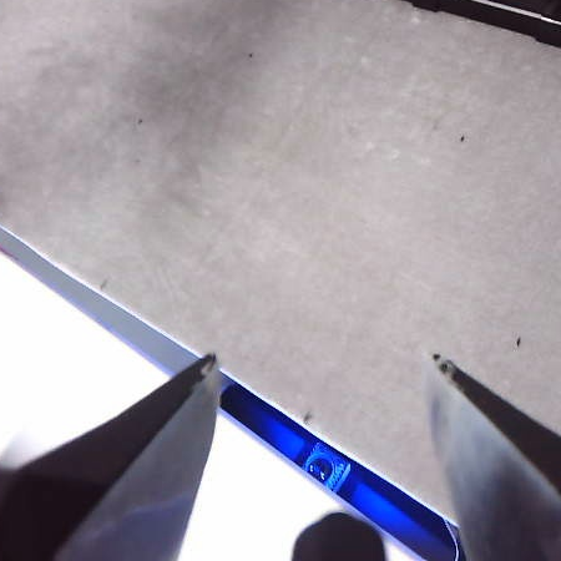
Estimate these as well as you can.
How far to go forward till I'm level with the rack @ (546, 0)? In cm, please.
~38.3 cm
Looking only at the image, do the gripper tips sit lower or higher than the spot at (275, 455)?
higher
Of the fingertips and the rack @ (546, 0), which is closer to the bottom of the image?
the fingertips
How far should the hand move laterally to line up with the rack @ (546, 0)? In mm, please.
174 mm to the right
